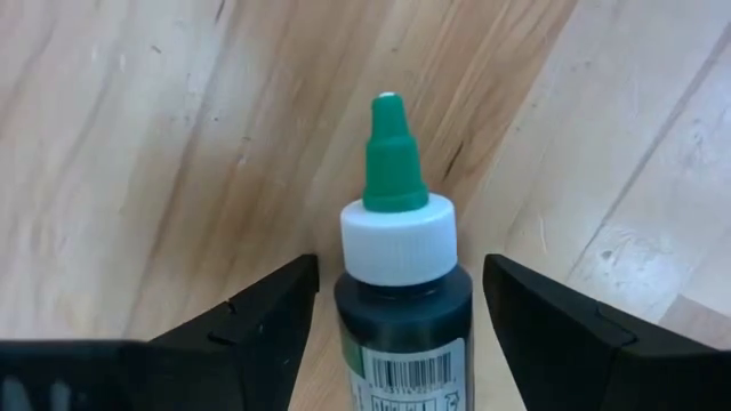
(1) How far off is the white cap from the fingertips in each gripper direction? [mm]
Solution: 3 mm left / 22 mm up / 26 mm back
